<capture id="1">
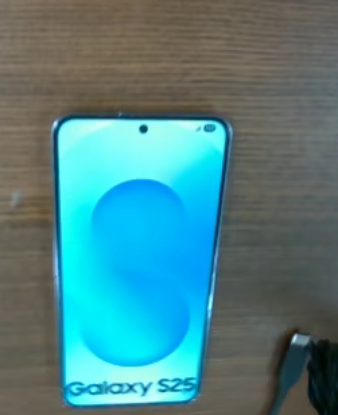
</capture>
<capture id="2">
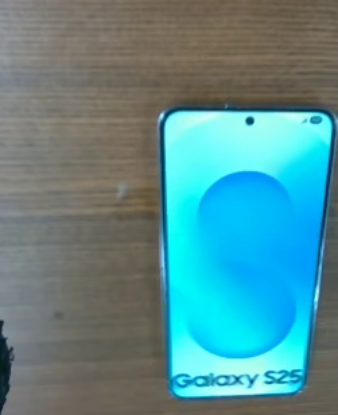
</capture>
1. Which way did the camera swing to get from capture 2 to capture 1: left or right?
Right
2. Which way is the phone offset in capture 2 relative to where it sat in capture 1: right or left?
Right
